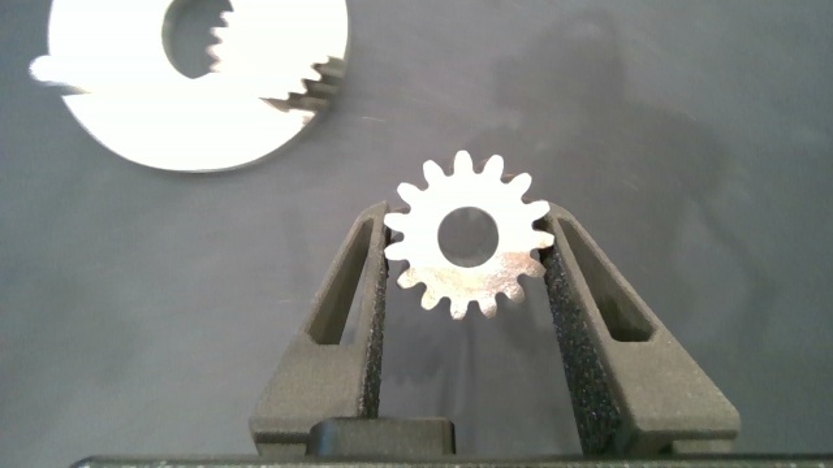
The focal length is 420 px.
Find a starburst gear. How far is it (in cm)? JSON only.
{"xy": [466, 189], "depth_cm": 10.2}
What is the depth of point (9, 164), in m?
0.21
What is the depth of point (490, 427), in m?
0.20
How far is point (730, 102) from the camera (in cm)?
19.4
